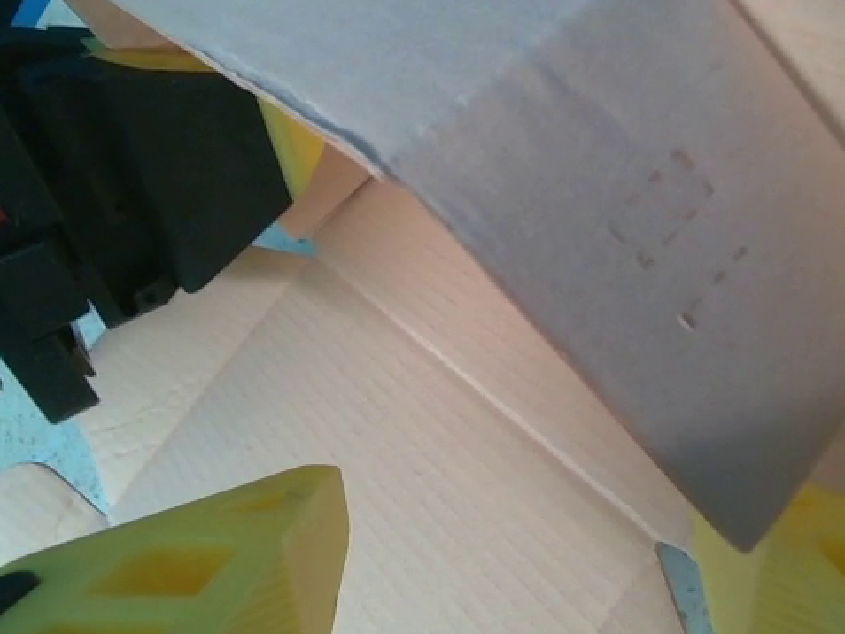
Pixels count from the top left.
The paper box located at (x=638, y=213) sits 2.0 in from the gripper's fingertips.
